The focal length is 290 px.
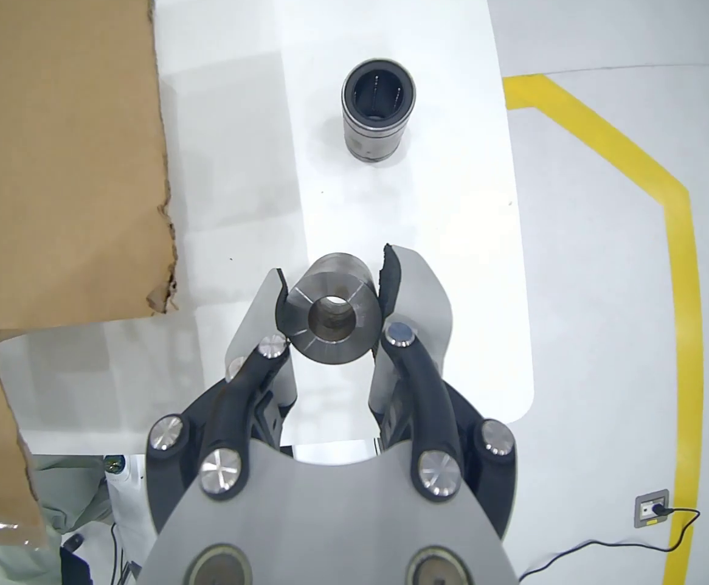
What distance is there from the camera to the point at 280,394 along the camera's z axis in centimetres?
9.0

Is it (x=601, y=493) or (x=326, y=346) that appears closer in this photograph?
(x=326, y=346)

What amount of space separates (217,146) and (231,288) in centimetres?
13.9

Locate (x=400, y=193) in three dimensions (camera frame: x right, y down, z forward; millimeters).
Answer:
(41, -91, 264)

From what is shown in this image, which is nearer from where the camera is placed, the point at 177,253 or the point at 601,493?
the point at 177,253

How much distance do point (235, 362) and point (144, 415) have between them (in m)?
0.30

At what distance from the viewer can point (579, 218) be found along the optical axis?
81.9 centimetres

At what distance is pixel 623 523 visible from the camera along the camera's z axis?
2.939ft

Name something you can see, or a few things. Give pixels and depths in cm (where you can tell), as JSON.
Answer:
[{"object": "box", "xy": [61, 145]}, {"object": "steel sleeve", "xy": [335, 320], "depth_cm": 10.9}, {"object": "bearing", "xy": [379, 112]}, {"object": "bench", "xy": [444, 223], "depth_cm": 26.6}]

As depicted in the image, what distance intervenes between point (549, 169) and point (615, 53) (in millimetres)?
432

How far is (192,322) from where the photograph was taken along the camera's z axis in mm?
283

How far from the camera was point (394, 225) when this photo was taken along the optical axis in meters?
0.27

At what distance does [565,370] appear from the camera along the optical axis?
86.6 centimetres

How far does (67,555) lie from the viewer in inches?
19.41

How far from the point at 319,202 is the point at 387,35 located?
0.17 metres

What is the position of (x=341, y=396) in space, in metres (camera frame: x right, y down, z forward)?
(-0.014, 0.101, 0.288)

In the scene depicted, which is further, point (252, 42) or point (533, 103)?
point (533, 103)

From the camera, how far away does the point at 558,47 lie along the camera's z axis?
2.528 feet
